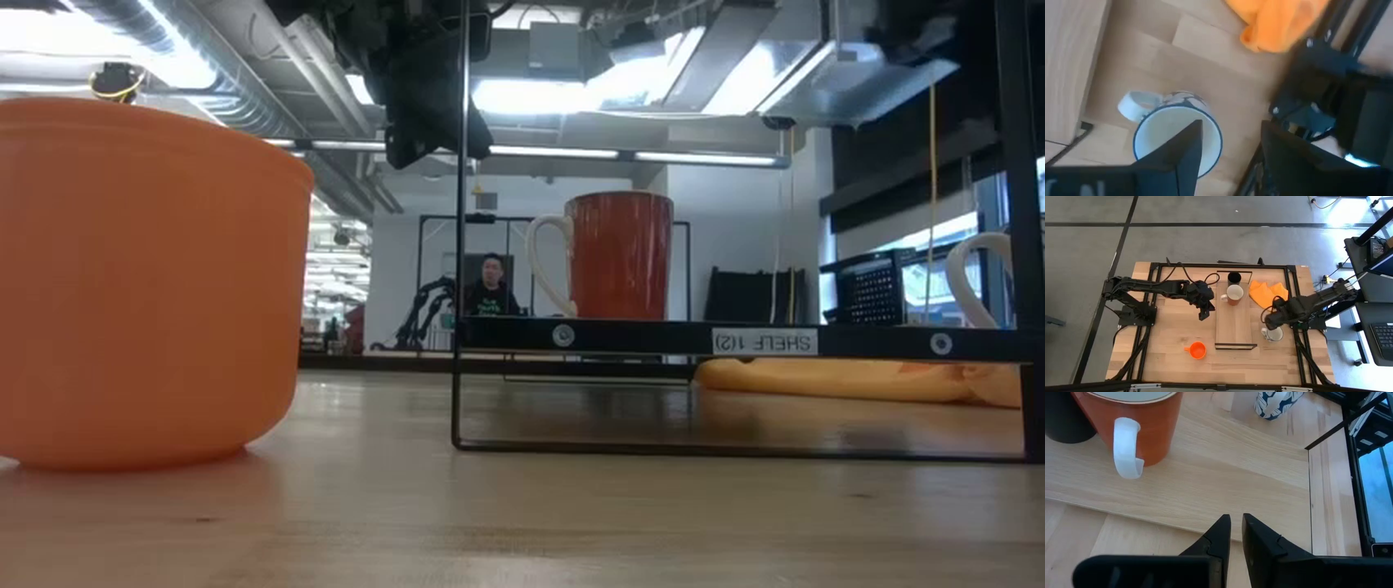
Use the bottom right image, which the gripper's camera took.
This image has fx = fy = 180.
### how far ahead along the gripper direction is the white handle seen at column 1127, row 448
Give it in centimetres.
3.7cm

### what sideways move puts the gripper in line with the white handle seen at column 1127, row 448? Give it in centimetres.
8.0cm left

